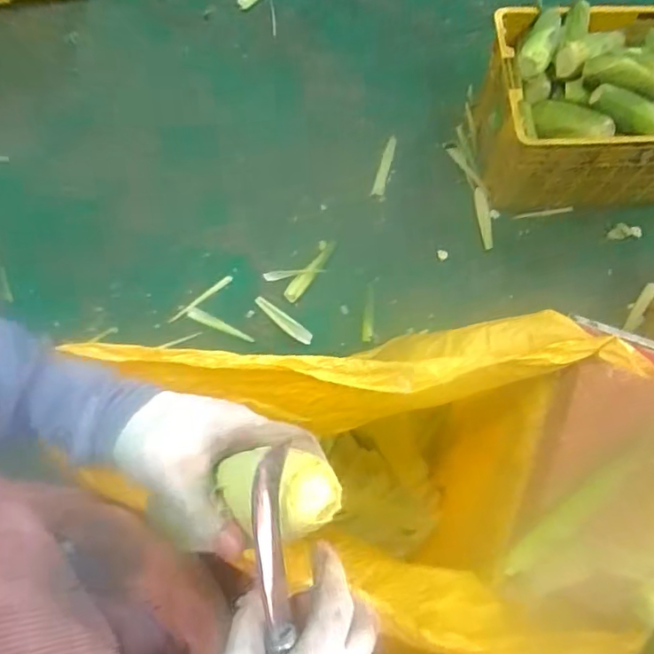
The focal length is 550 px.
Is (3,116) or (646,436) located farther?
(3,116)

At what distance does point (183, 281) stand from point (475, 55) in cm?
107.9

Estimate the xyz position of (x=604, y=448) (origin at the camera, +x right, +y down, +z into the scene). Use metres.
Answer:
(0.271, 0.119, 0.522)

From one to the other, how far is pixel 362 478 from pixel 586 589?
467 mm

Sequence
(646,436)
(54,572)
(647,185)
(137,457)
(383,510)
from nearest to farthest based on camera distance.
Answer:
1. (54,572)
2. (137,457)
3. (646,436)
4. (383,510)
5. (647,185)

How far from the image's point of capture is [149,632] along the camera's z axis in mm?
360

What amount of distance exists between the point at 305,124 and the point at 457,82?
0.464 meters

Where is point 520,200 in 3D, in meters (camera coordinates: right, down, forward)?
(0.507, -0.329, 1.442)

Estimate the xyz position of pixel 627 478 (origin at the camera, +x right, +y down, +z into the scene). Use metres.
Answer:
(0.288, 0.145, 0.510)

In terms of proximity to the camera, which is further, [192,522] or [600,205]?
[600,205]

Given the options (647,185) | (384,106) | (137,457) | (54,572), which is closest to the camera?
(54,572)

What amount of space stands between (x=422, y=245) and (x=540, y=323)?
34.29 inches

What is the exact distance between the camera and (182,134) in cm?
154.1

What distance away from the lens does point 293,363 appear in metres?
0.547

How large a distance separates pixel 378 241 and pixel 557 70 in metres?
0.554

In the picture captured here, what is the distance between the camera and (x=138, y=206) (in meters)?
1.484

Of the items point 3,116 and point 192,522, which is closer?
point 192,522

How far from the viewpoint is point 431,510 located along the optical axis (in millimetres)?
930

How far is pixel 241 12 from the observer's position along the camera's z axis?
1.717 meters

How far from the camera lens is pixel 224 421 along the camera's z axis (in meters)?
0.333

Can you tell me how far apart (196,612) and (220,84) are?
1.620 meters

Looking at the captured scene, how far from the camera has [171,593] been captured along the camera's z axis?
400 mm

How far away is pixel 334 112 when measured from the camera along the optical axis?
1.581 m
